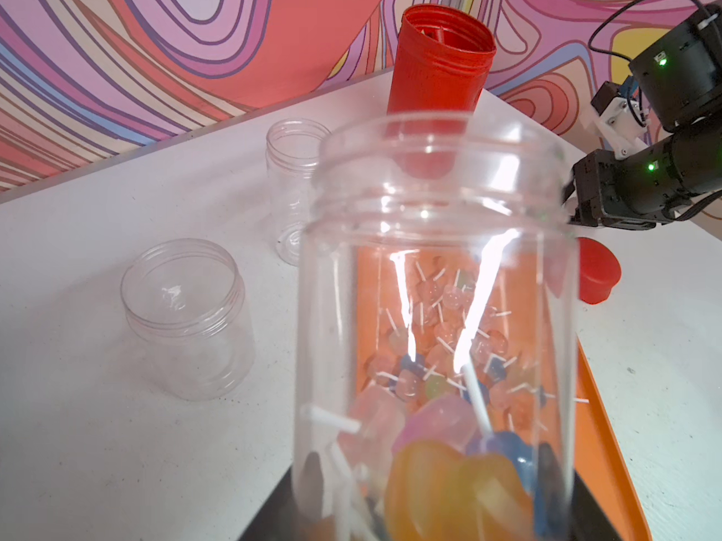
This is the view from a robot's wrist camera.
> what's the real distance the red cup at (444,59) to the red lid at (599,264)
26.4 cm
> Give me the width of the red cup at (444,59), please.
10.1 cm
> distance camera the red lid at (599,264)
41.0 cm
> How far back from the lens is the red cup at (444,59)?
37.8 cm
